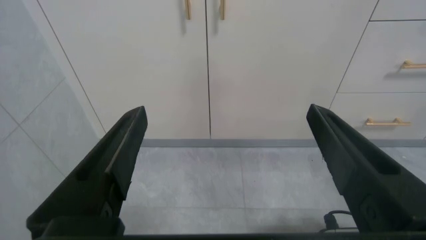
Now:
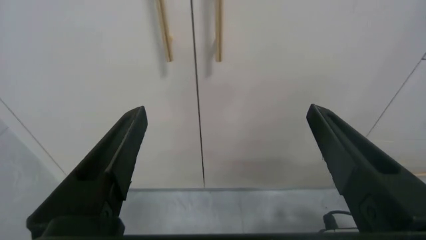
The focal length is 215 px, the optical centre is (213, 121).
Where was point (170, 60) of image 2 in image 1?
[189, 18]
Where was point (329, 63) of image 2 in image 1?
[298, 23]
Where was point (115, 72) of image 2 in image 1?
[152, 28]
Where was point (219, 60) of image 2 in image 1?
[222, 18]
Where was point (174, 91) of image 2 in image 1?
[191, 44]
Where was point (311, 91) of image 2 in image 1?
[288, 46]
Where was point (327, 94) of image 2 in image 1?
[300, 49]
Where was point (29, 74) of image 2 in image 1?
[95, 29]
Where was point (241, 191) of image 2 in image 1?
[240, 148]
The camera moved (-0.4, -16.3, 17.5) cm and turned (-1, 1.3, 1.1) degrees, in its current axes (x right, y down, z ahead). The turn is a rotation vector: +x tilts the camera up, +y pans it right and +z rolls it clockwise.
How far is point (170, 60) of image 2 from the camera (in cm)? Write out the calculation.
Match in image 1: (189, 18)
Lens distortion: small
With the camera's turn undone = (189, 18) rotated by (1, -1.3, -1.1) degrees = (182, 14)
Disparity in y = 14 - 60 = -46 px
Pixels from centre = 14 - 121 = -107 px
Depth = (focal length · move down - pixels from centre · move ahead) / disparity = (215 · (-16.3) - (-107) · 17.5) / (-46) = (-3504.5 - (-1872.5)) / (-46) = -1632 / (-46) = 35.5 cm
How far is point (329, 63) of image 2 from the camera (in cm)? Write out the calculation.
Match in image 1: (298, 23)
Lens distortion: small
With the camera's turn undone = (298, 23) rotated by (1, -1.3, -1.1) degrees = (291, 18)
Disparity in y = 18 - 63 = -45 px
Pixels from centre = 18 - 121 = -103 px
Depth = (focal length · move down - pixels from centre · move ahead) / disparity = (215 · (-16.3) - (-103) · 17.5) / (-45) = (-3504.5 - (-1802.5)) / (-45) = -1702 / (-45) = 37.8 cm
